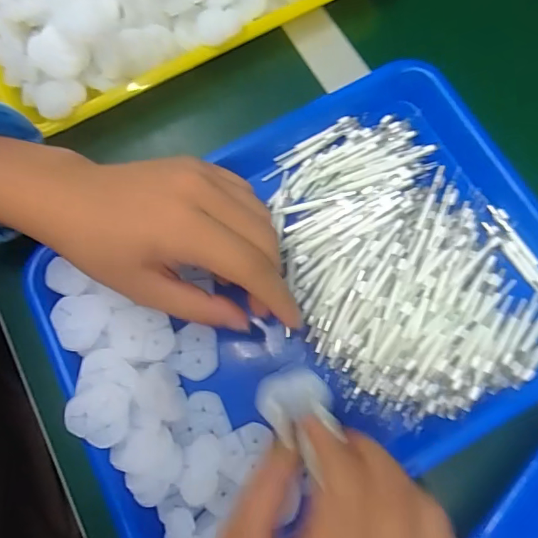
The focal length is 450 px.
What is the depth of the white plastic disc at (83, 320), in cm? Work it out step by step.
Opposite edges: (83, 294), (82, 355)
Real size ~ 4.0 cm
Apparent size = sqrt((83 - 82)**2 + (355 - 294)**2) = 61 px
Distance from the camera = focal length * real size / apparent size = 450 * 4.0 / 61 = 29.5 cm
